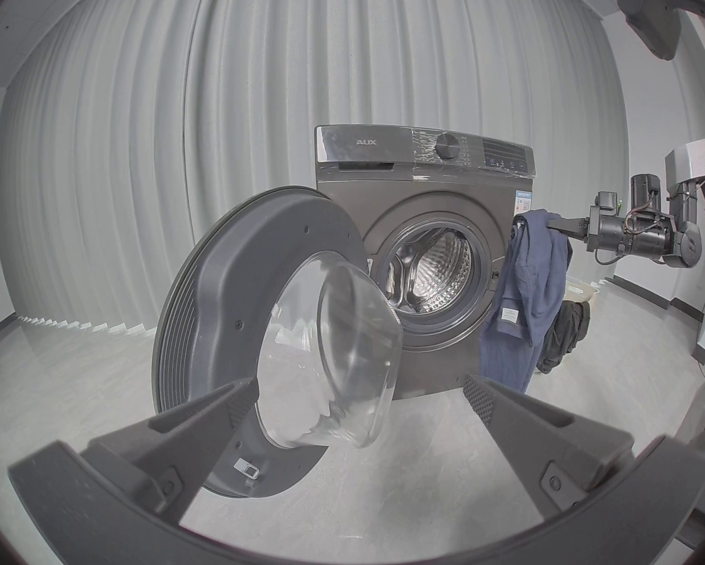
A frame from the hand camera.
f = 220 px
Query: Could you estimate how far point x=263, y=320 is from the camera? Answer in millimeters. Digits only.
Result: 194
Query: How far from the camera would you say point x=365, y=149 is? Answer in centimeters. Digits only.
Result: 41.7
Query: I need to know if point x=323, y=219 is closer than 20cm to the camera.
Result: no
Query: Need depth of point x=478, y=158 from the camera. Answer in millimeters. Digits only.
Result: 435
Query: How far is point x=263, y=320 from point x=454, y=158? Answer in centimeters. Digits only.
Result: 51.0
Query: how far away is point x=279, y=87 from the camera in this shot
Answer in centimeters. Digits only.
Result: 73.2
